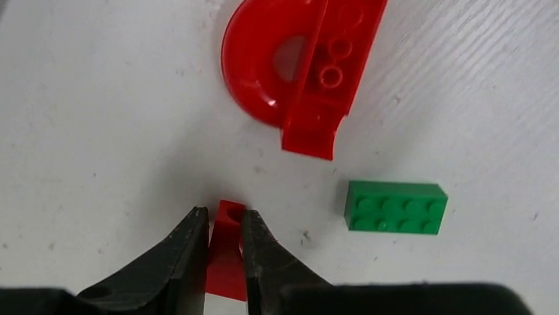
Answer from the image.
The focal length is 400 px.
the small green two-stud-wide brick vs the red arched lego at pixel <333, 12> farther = the small green two-stud-wide brick
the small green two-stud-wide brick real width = 17 millimeters
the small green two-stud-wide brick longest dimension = 32 millimeters
